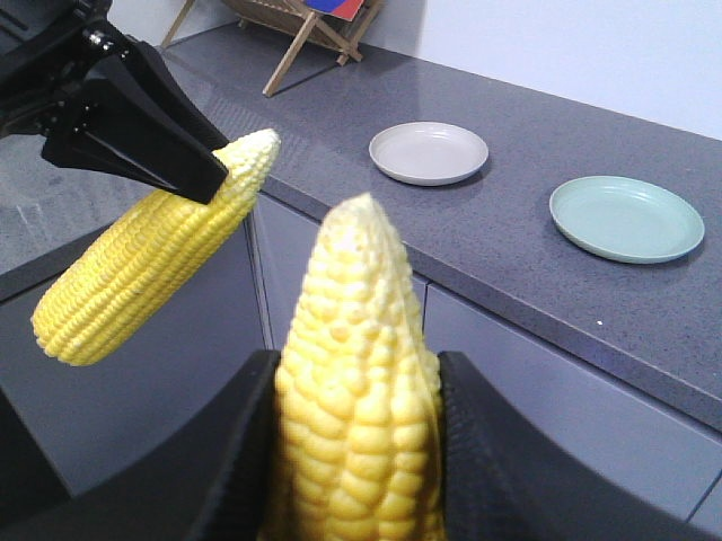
The actual distance between the surface at (614, 49) and the surface at (706, 71) is close to 16.7 centimeters.
From the camera's viewpoint, the farther of the surface at (415, 102) and the surface at (304, 153) is the surface at (415, 102).
The vector from the surface at (415, 102) to the surface at (660, 35) has a length of 46.1 centimeters.
The distance between the lens and the surface at (614, 49) is 108.9 centimeters.
